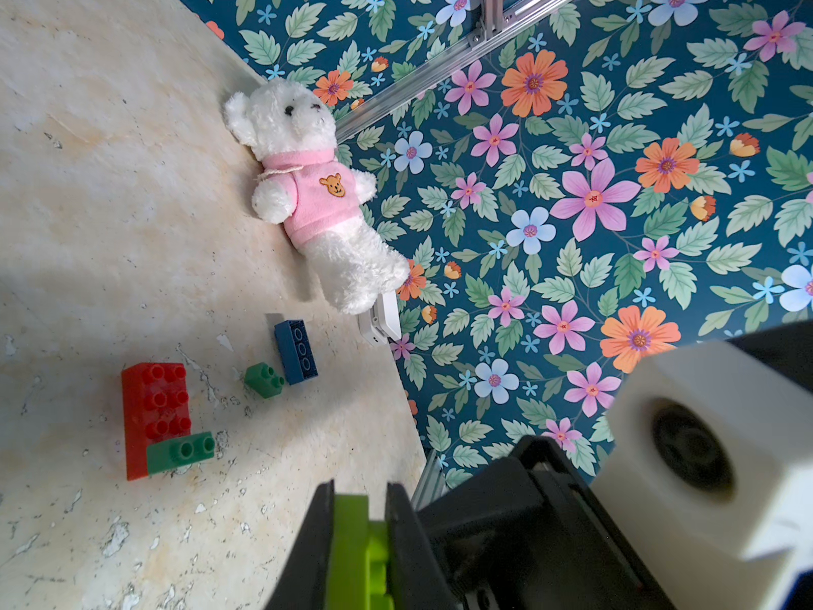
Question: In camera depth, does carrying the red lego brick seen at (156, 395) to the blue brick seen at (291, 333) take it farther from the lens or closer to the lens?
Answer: Farther.

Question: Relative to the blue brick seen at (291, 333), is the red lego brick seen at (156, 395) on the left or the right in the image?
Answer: Left.

